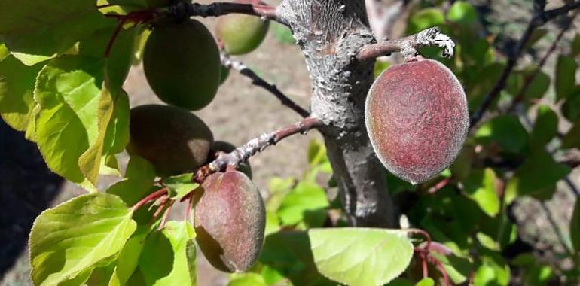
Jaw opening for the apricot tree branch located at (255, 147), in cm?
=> 0.6
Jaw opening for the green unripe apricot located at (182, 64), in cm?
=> 3.6
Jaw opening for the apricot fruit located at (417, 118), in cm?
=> 3.8
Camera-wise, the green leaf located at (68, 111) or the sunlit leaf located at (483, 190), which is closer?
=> green leaf
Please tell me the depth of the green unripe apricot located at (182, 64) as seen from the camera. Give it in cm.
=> 45.0
